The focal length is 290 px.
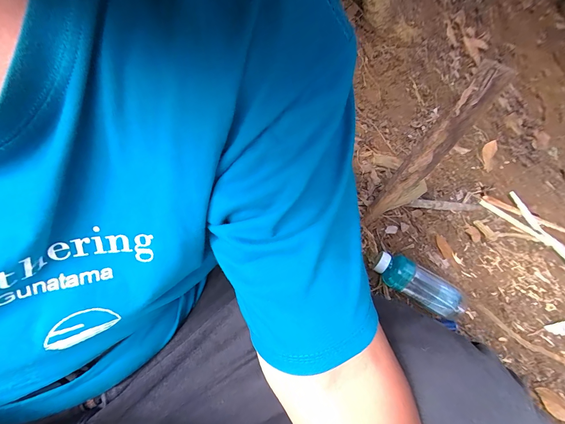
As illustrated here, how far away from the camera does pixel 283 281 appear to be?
0.569 feet

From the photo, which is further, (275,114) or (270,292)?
(270,292)

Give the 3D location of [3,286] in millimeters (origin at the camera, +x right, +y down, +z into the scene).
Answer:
(-152, 41, 157)

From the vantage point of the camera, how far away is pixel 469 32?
161.5 centimetres

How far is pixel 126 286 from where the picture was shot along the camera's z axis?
0.626ft

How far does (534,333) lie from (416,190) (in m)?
0.444

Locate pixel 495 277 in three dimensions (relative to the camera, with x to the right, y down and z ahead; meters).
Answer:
(0.592, 0.181, 0.803)

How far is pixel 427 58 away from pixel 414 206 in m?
0.774

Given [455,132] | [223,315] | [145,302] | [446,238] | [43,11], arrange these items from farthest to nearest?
[446,238] → [455,132] → [223,315] → [145,302] → [43,11]

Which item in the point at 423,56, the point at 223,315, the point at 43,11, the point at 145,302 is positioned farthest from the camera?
the point at 423,56

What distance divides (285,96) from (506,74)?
0.496 m

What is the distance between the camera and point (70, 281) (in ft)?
0.585

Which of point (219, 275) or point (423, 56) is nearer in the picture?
point (219, 275)

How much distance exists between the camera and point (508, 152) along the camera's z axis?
1360 millimetres

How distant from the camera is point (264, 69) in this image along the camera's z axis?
140 mm

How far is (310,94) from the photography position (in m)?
0.151

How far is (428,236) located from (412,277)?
22.6 cm

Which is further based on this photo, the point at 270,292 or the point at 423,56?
the point at 423,56

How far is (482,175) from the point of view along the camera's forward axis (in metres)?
1.104

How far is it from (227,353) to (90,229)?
17.3 cm

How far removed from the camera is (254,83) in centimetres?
14.1

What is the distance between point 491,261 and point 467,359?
736 mm

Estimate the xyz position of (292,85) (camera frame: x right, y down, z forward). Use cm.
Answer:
(0.5, -6.4, 14.6)
